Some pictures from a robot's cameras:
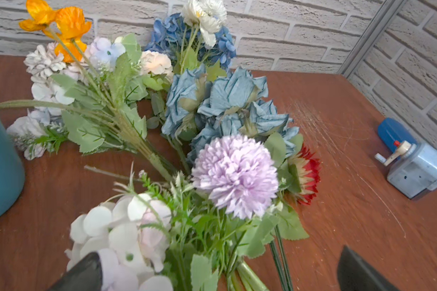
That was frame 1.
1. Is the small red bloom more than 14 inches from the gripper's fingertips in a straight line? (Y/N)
N.
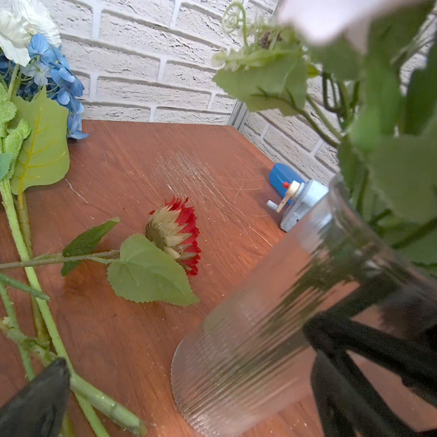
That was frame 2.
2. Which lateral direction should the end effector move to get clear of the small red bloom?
Right.
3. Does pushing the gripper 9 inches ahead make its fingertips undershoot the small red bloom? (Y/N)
N.
